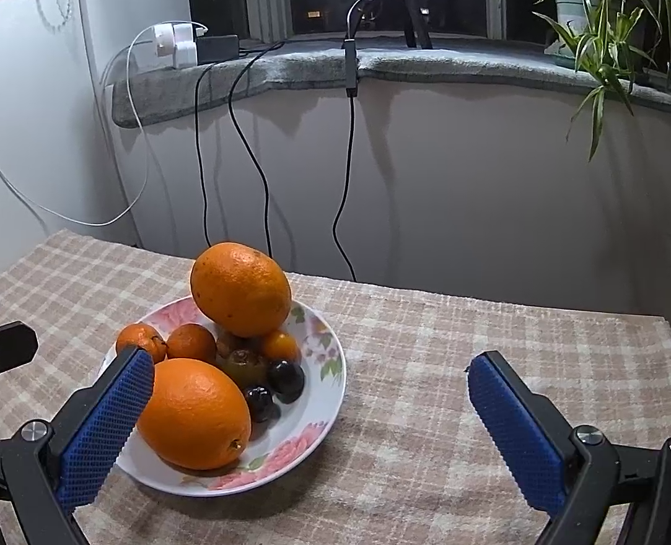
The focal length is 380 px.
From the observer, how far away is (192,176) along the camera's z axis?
1.821 feet

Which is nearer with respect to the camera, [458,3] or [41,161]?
[41,161]

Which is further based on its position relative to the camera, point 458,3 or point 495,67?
point 458,3

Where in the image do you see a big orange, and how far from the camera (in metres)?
(240, 288), 0.232 metres

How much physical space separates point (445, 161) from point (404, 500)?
37.0cm

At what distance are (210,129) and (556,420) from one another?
53.8 centimetres

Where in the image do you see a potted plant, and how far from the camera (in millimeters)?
(591, 7), 233 millimeters

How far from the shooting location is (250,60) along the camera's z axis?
0.42m

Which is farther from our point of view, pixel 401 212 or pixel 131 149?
pixel 131 149

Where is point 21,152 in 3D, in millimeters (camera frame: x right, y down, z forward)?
(-457, -167, 395)

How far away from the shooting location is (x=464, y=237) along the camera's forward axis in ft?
1.59

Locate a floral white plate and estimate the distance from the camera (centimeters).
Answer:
[328,384], 23.3 centimeters

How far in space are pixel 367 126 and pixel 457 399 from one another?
1.076ft

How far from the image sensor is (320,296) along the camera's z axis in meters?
0.34

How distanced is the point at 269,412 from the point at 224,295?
0.08m

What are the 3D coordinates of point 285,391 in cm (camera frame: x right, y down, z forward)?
(-3.1, 7.8, 24.0)

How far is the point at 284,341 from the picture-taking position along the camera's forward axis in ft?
0.83

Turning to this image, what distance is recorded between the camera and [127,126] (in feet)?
1.69

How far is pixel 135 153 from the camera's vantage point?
0.56 meters

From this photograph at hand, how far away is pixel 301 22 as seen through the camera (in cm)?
105.0
